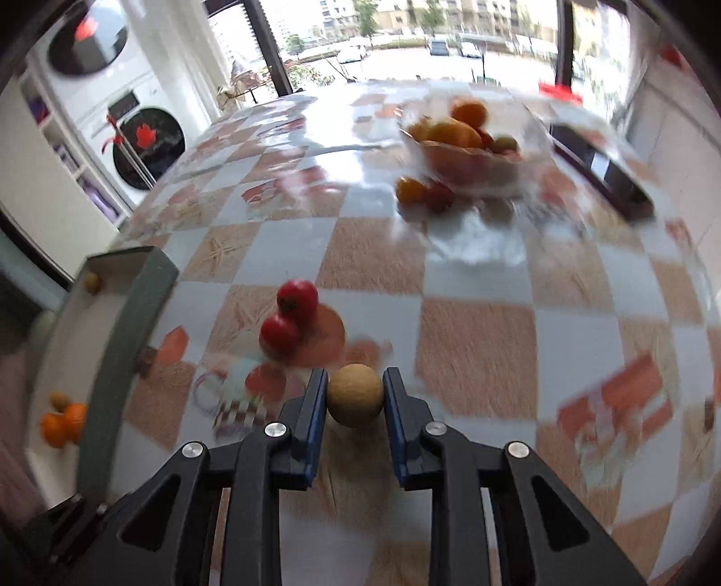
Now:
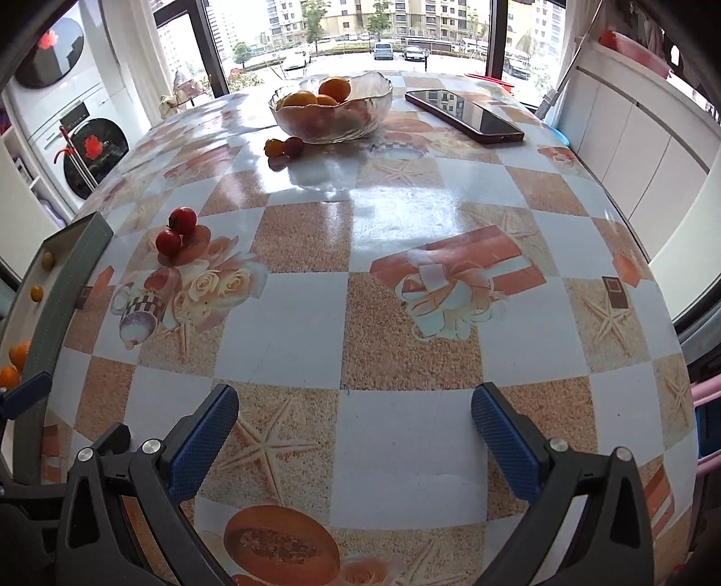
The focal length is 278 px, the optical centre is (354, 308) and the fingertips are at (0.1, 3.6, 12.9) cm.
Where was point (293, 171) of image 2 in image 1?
[438, 232]
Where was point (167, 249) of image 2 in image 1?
[280, 343]
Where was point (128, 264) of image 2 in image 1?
[210, 337]
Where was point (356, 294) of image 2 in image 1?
[542, 449]
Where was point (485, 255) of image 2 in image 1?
[641, 393]
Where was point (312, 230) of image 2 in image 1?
[493, 354]
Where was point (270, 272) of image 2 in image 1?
[449, 414]
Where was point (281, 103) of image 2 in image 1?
[419, 132]
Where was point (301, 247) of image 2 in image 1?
[484, 381]
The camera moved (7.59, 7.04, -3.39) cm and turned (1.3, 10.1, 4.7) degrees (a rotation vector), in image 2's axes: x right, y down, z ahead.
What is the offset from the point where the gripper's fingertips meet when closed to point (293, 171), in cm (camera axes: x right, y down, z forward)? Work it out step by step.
In image 1: (438, 232)
Lens distortion: too large to triangulate
Depth by eye ≈ 21.2 cm
Right of the camera ≈ -5.2 cm
Down from the camera ≈ -11.7 cm
Offset = (right, down, depth) − fingertips = (-5.2, -11.7, 21.2) − (0.1, 3.6, 12.9) = (-5.3, -15.3, 8.3) cm
Between the fingers? no
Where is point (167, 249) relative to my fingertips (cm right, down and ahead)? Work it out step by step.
In image 1: (280, 343)
Lens distortion: too large to triangulate
Depth by eye ≈ 16.7 cm
Right of the camera ≈ -13.6 cm
Down from the camera ≈ -4.3 cm
Offset = (right, down, depth) − fingertips = (-13.6, -4.3, 16.7) − (0.1, 3.6, 12.9) = (-13.7, -7.9, 3.8) cm
Between the fingers? no
